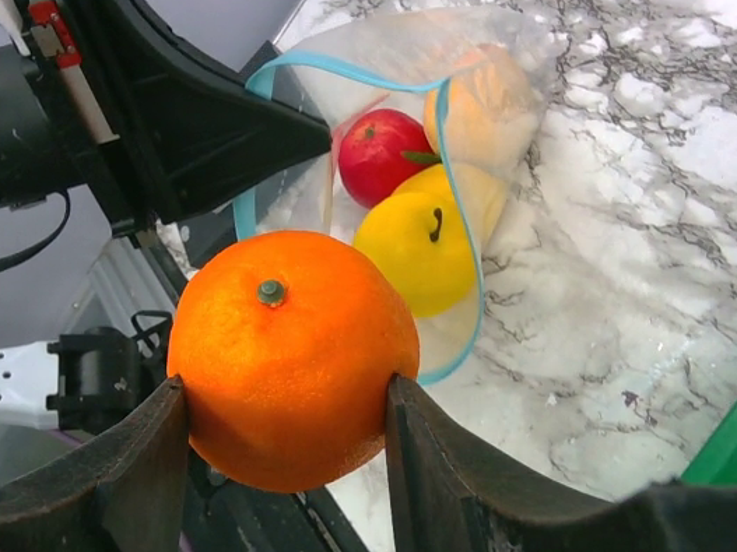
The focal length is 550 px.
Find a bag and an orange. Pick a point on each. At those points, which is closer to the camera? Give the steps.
Bag: at (474, 122), depth ~ 34.3 cm
Orange: at (291, 341), depth ~ 13.0 cm
Depths: 13.0 < 34.3
Closer: orange
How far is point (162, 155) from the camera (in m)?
0.224
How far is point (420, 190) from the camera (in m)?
0.359
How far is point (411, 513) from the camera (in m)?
0.105
